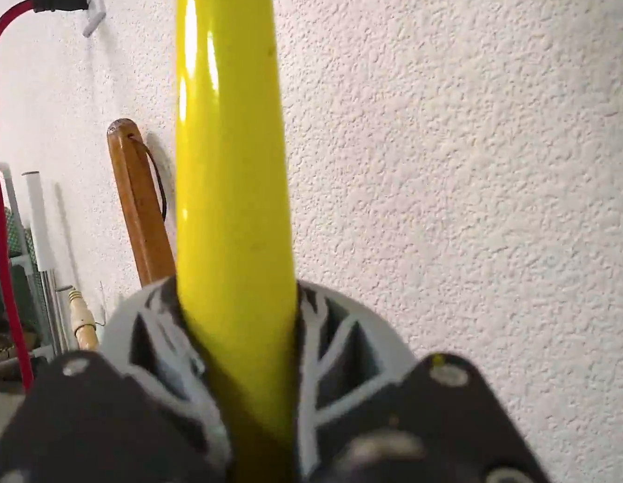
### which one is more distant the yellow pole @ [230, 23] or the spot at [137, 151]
The spot at [137, 151]

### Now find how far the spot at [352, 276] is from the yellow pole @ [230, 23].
18.6 cm

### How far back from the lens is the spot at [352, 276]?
26.3 cm

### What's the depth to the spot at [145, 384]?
7.9 cm

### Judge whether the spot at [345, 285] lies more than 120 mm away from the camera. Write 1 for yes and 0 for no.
1

